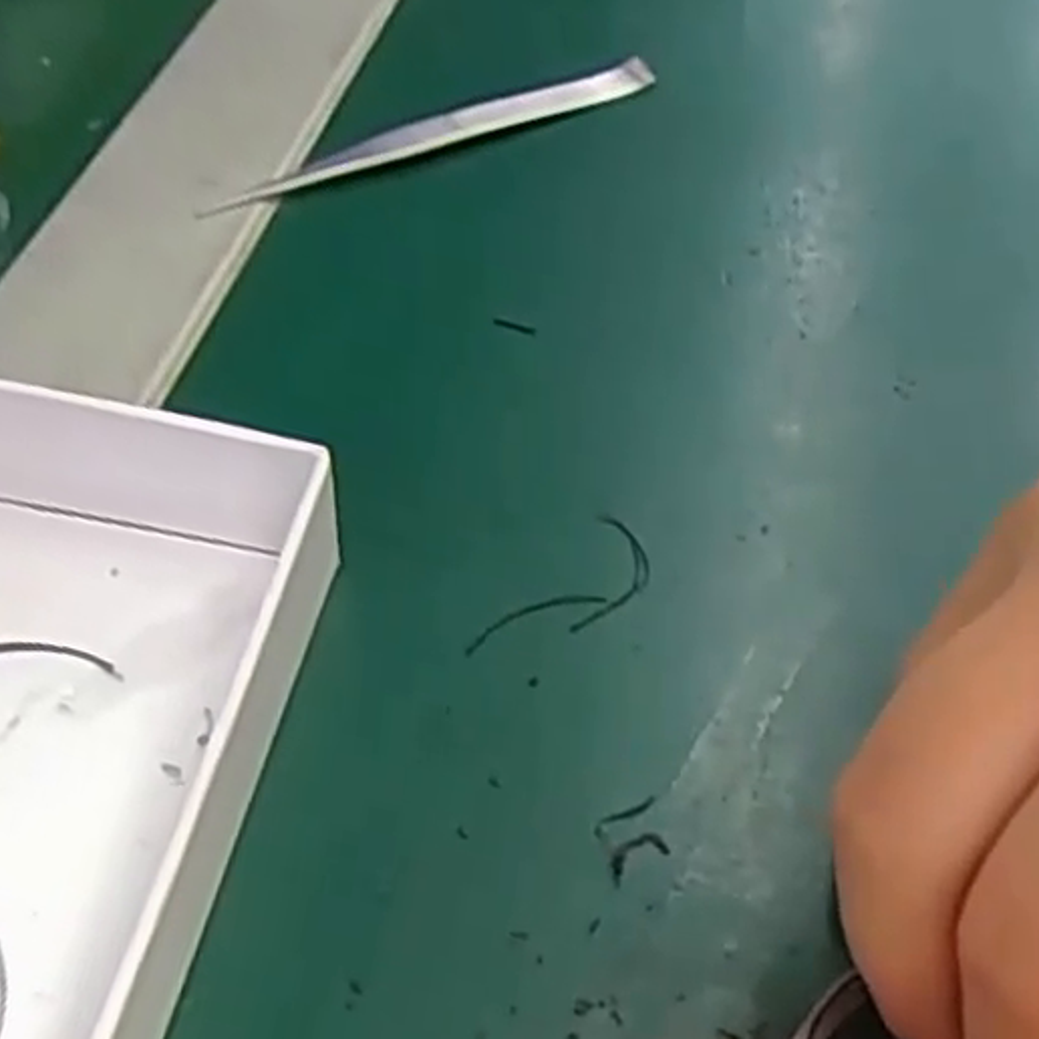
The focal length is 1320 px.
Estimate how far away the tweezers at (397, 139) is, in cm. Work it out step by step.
Opposite edges: (200, 212), (655, 78)
Physical size across the view ≈ 10.4 cm
Size in pixels = √((655 - 200)² + (212 - 78)²) = 474 px
Depth = focal length · physical size / size in pixels = 1320 · 10.4 / 474 = 29.0 cm
